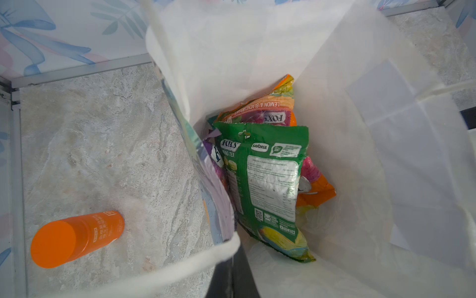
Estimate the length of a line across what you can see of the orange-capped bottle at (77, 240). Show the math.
Actual size ≈ 5.1 cm
Endpoints: (69, 217), (83, 255)
Apparent size = √((83 − 69)² + (255 − 217)²) = 40 px
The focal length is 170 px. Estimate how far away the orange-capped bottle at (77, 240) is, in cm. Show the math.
Depth = focal length × actual size ÷ apparent size = 170 × 5.1 ÷ 40 = 21.7 cm
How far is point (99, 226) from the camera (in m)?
0.25
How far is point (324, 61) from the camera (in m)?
0.14
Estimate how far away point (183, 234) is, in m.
0.31
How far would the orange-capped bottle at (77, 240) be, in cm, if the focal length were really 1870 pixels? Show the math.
Depth = focal length × actual size ÷ apparent size = 1870 × 5.1 ÷ 40 = 238.4 cm
